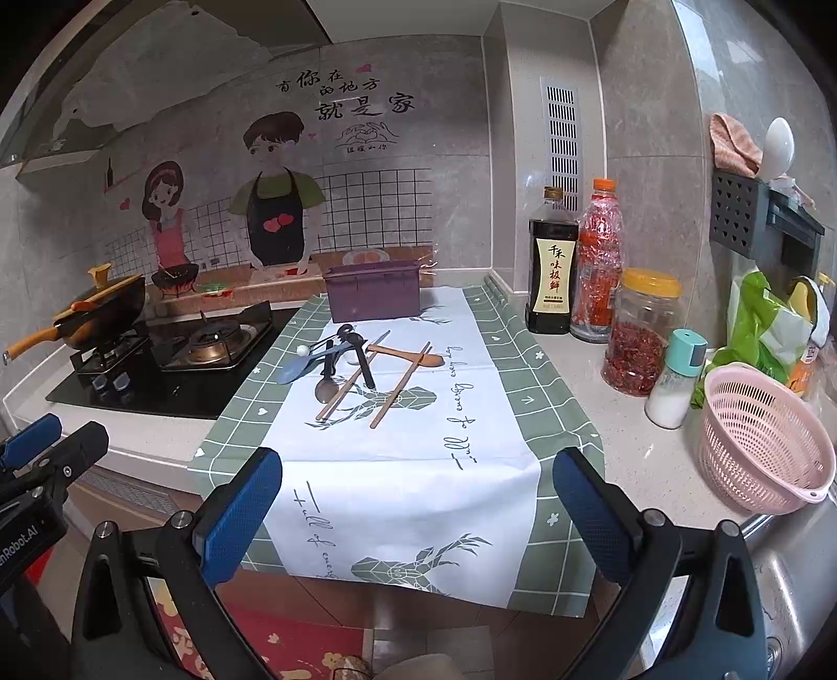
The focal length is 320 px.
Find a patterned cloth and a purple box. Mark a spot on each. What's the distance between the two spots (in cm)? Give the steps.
Patterned cloth: pixel (418, 470), depth ~ 28.9 cm
Purple box: pixel (372, 293), depth ~ 62.4 cm
Gap across the image ~ 24.7 cm
Depth gap = 62.4 - 28.9 = 33.5 cm
Total distance = sqrt(gap across the image**2 + depth gap**2) = sqrt(24.7**2 + 33.5**2) = 41.6 cm
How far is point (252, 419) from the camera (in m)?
0.38
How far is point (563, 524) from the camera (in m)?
0.24
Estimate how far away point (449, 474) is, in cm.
28.4
